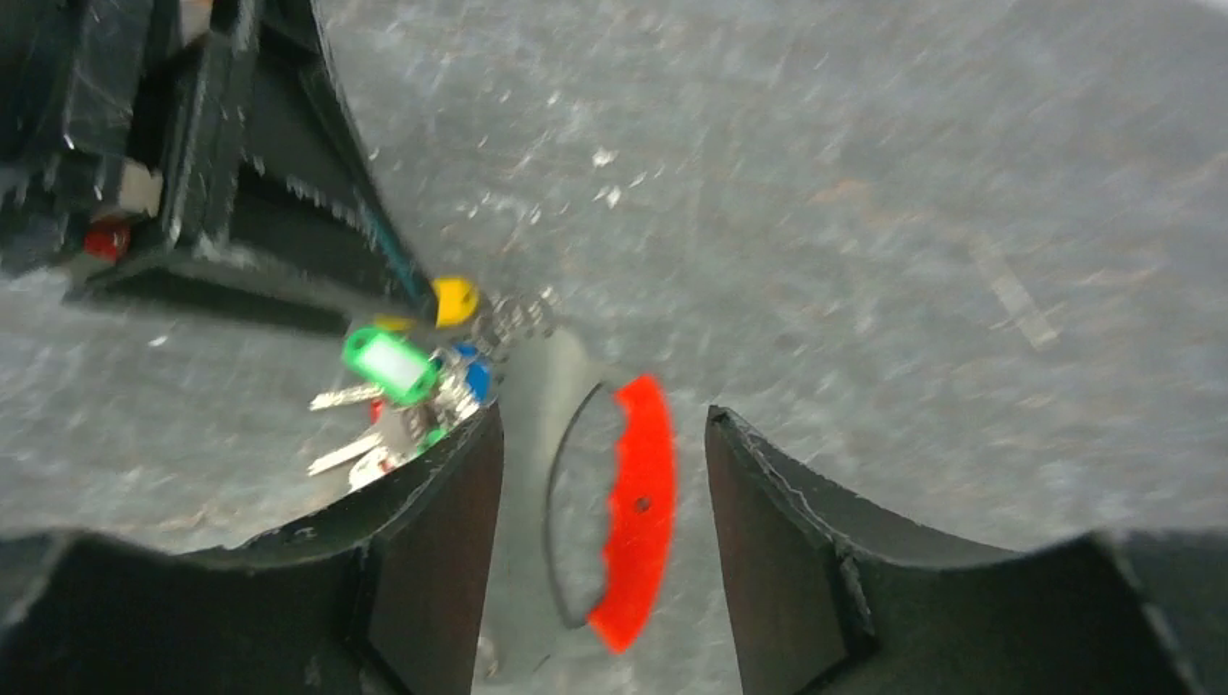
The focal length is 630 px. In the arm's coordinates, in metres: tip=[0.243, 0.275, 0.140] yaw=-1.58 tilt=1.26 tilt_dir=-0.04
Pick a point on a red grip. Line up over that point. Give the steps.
Red grip: pixel (646, 484)
Spot straight below the gripper: (576, 498)
Offset right in the picture ≈ 0.031 m
Offset up in the picture ≈ 0.007 m
Picture right, in the arm's axes = (cos(yaw), sin(yaw)) = (cos(-1.58), sin(-1.58)) = (-0.009, -1.000)
Picture up, in the arm's axes = (-sin(yaw), cos(yaw)) = (1.000, -0.009)
Move = offset right * picture right + offset up * picture up = 0.031 * (-0.009, -1.000) + 0.007 * (1.000, -0.009) = (0.007, -0.031) m
Target = tip + move = (0.243, 0.275) + (0.007, -0.031) = (0.250, 0.244) m
Length of the move = sqrt(0.007^2 + (-0.031)^2) = 0.032 m
Lined up before moving (within 0.02 m)? 0.032 >= 0.02, so no
